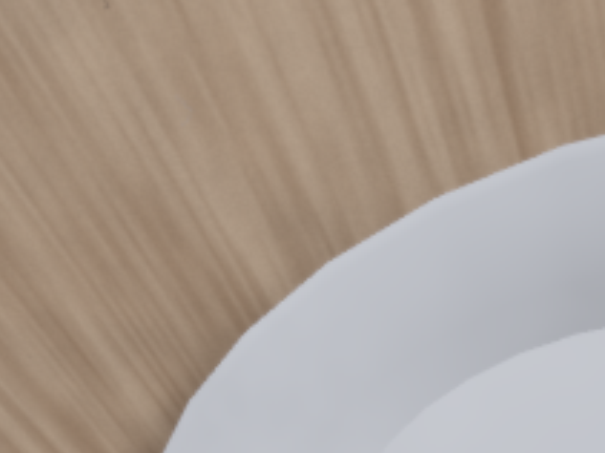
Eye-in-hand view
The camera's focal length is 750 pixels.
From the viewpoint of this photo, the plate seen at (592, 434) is 6.8 in away.
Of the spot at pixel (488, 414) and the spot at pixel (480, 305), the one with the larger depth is the spot at pixel (488, 414).
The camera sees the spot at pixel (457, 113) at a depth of 5.5 in.
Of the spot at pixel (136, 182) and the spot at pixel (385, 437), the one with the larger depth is the spot at pixel (385, 437).
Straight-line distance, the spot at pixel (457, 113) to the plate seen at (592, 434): 3.4 in.
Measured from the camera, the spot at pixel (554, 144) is 5.6 in away.
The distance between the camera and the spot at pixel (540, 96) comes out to 5.4 in.
